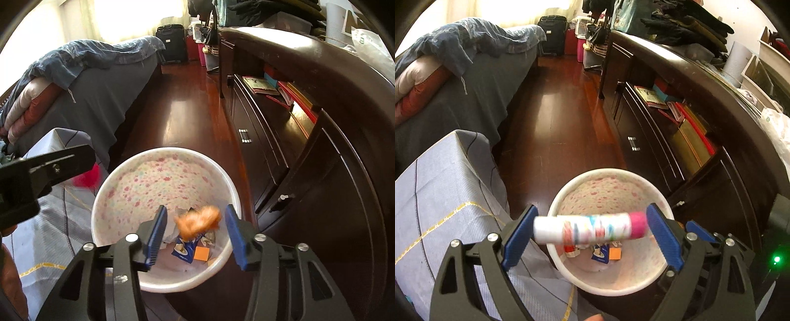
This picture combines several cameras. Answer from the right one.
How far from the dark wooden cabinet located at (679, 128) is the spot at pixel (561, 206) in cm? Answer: 53.7
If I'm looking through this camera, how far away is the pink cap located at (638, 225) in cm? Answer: 9.9
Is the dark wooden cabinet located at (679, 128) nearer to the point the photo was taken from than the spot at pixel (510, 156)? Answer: Yes
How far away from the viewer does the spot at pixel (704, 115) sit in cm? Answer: 28.2
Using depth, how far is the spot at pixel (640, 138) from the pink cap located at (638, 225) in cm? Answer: 56.9
